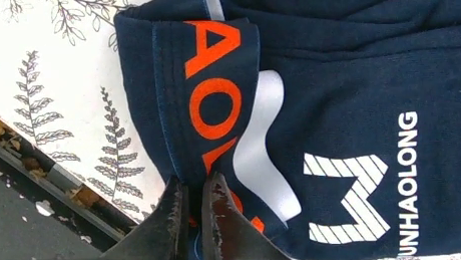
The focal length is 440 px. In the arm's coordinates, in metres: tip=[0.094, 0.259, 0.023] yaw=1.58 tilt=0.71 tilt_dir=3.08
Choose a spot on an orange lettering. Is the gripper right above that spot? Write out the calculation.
Orange lettering: pixel (233, 109)
Spot straight below the gripper: (194, 169)
Offset right in the picture ≈ 0.010 m
Offset up in the picture ≈ 0.027 m
Picture right, in the arm's axes = (cos(yaw), sin(yaw)) = (cos(1.58), sin(1.58)) = (-0.009, 1.000)
Picture up, in the arm's axes = (-sin(yaw), cos(yaw)) = (-1.000, -0.009)
Move = offset right × picture right + offset up × picture up = 0.010 × (-0.009, 1.000) + 0.027 × (-1.000, -0.009) = (-0.027, 0.010) m
Target = tip + move = (0.094, 0.259) + (-0.027, 0.010) = (0.067, 0.269) m
Length of the move = √((-0.027)² + 0.010²) = 0.029 m
Lined up (within 0.02 m)? 0.029 ≥ 0.02, so no
